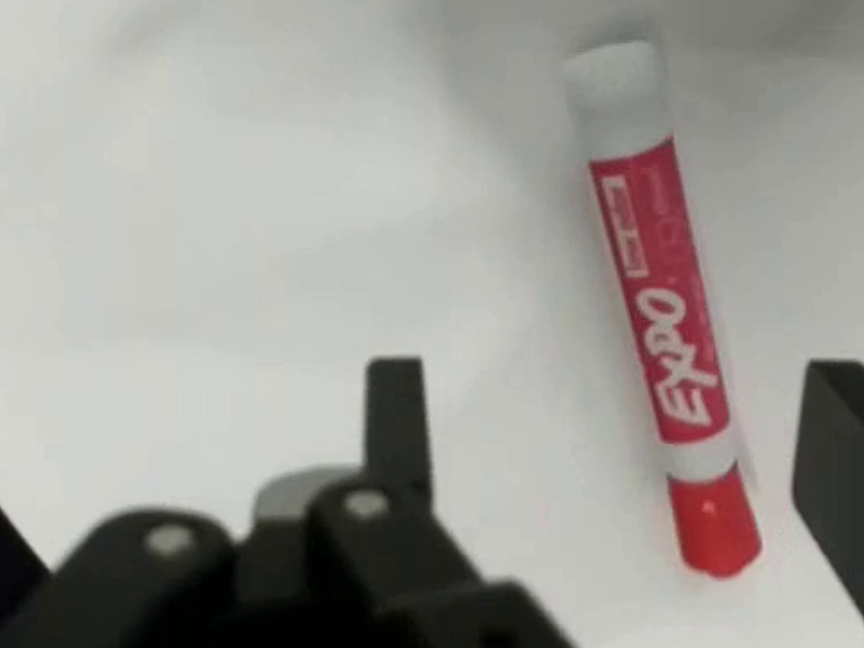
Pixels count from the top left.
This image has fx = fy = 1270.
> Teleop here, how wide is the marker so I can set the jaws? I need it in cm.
1.8cm
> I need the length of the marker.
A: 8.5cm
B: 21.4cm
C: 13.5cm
C
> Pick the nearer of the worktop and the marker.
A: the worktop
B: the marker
B
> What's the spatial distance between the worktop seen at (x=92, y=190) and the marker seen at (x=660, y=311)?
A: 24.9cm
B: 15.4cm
B
